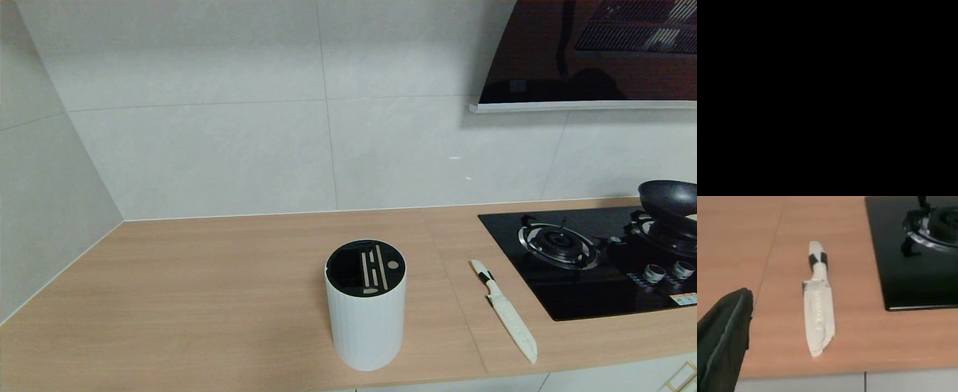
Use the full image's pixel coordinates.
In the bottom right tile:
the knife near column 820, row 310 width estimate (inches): 1.5
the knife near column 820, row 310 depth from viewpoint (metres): 0.459
